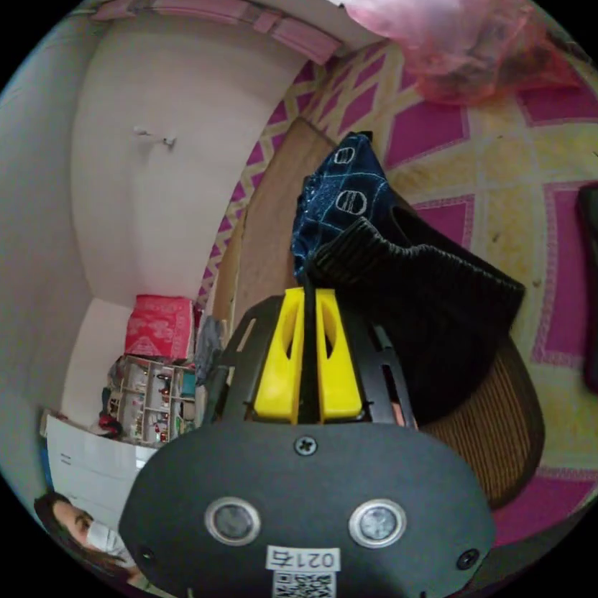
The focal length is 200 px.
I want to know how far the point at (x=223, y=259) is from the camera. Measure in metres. 2.438 metres.
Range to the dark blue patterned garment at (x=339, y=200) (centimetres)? 45.5 centimetres.
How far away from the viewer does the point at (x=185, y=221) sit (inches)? 86.1 inches.
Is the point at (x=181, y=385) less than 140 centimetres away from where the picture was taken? No.
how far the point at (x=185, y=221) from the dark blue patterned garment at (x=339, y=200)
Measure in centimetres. 240.0 centimetres.
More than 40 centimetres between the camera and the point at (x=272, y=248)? Yes.
